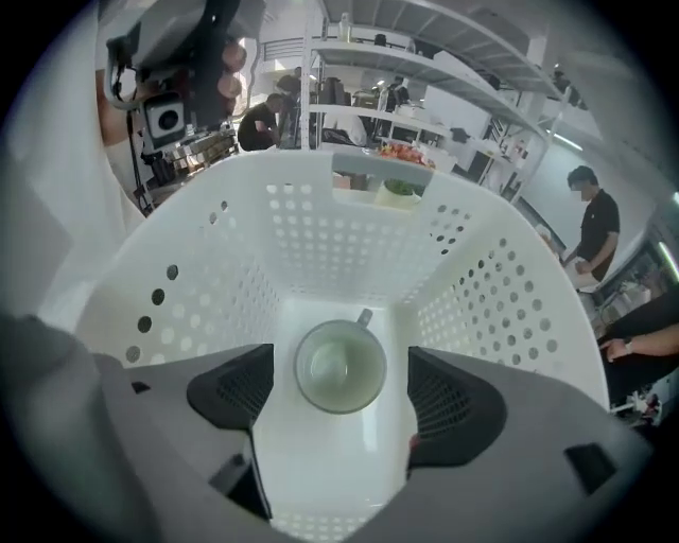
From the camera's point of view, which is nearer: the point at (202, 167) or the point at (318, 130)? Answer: The point at (318, 130)
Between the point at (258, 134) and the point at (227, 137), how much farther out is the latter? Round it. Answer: About 0.6m
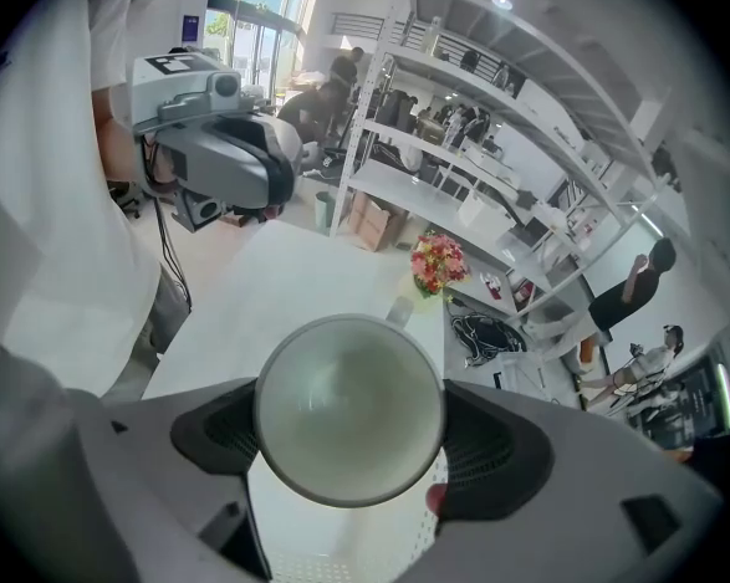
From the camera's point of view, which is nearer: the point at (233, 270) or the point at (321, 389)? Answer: The point at (321, 389)
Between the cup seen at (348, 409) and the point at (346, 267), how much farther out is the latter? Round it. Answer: About 0.5m
